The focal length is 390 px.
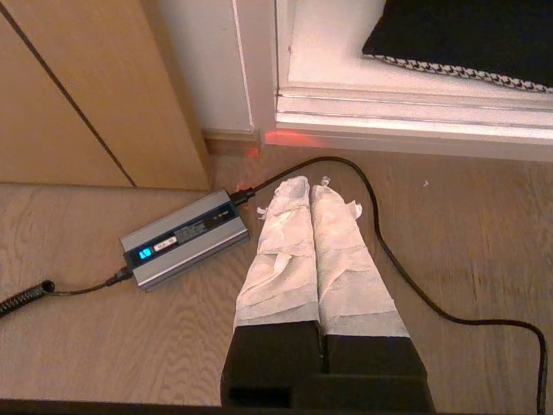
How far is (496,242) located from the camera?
0.779 meters

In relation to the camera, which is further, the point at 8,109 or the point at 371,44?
the point at 371,44

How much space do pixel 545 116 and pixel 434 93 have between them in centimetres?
22.5

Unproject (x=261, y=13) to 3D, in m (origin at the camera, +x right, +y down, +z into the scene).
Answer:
(-0.023, -0.284, 0.572)

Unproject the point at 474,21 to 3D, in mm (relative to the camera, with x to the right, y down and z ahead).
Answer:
(410, -384, 814)

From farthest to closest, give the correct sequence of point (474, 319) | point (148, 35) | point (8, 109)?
point (474, 319)
point (8, 109)
point (148, 35)

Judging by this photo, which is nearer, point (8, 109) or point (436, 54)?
point (8, 109)

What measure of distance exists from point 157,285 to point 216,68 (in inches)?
16.28

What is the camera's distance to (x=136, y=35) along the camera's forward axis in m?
0.457

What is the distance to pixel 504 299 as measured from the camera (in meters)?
0.731

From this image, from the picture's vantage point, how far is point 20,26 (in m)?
0.451

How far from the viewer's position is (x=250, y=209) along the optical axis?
0.819 metres

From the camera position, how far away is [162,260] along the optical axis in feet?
2.371

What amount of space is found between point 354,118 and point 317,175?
144 millimetres

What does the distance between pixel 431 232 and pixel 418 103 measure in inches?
10.80

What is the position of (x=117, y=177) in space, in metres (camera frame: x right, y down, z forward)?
(-0.326, -0.061, 0.790)

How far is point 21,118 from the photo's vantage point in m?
0.614

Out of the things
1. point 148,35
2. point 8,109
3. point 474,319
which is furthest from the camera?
point 474,319

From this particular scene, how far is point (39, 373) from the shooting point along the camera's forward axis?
69.8cm

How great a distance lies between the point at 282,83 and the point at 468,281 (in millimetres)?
551

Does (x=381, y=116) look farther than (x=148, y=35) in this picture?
Yes

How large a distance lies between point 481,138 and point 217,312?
2.088 ft

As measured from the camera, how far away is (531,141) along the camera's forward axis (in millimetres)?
803
